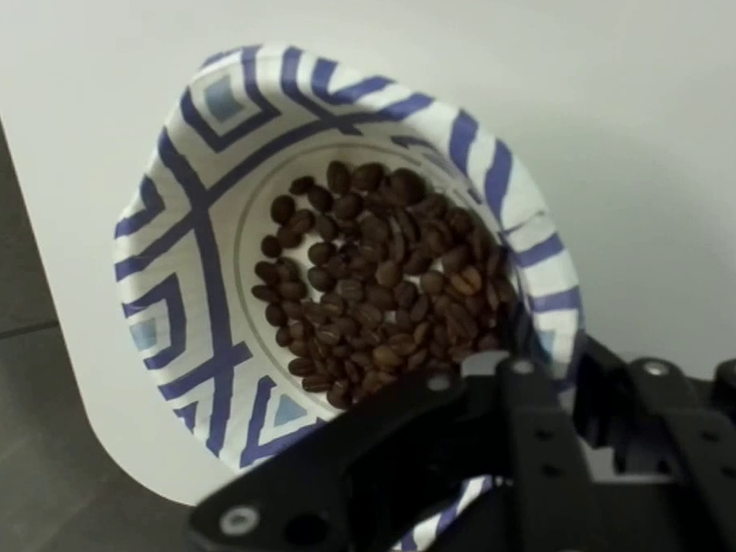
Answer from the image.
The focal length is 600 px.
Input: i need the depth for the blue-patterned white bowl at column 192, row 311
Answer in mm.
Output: From the viewpoint of this photo, the blue-patterned white bowl at column 192, row 311 is 199 mm away.
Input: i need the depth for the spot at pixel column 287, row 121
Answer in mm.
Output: From the viewpoint of this photo, the spot at pixel column 287, row 121 is 161 mm away.
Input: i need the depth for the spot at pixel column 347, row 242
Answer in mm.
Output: From the viewpoint of this photo, the spot at pixel column 347, row 242 is 192 mm away.
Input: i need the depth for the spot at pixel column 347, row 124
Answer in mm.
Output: From the viewpoint of this photo, the spot at pixel column 347, row 124 is 158 mm away.
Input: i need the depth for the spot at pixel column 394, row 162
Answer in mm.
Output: From the viewpoint of this photo, the spot at pixel column 394, row 162 is 176 mm away.
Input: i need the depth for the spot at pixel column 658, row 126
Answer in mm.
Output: From the viewpoint of this photo, the spot at pixel column 658, row 126 is 156 mm away.
